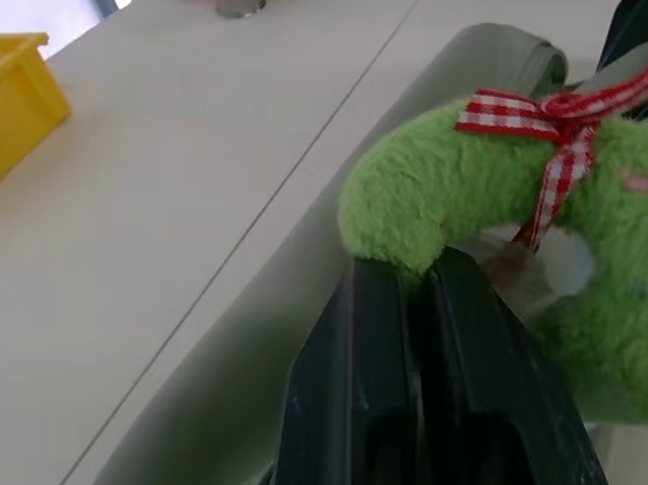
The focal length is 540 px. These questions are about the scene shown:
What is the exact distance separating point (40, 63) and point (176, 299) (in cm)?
30.3

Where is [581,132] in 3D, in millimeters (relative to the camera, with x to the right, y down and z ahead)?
(39, -17, 80)

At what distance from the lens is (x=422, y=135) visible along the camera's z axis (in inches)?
3.19

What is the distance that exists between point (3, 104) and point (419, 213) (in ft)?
1.613

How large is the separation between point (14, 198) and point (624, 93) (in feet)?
1.553

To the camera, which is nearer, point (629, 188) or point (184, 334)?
point (629, 188)

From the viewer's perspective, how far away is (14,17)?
0.839 metres

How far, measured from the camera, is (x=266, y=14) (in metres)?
0.619

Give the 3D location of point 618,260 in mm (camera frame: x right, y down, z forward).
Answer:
(42, 3, 74)

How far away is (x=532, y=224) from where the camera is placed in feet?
0.273

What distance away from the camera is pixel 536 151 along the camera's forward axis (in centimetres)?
8.2

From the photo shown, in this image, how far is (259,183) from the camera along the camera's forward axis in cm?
39.8

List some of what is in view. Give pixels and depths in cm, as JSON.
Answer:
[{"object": "keychain", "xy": [602, 260], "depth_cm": 7.6}, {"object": "red checked ribbon", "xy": [560, 132], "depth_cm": 8.1}]

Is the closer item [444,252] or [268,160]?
[444,252]

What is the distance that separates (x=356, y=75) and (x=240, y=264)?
228mm

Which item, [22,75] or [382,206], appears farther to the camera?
[22,75]

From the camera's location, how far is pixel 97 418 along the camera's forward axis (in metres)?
0.287

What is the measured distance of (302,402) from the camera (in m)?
0.064
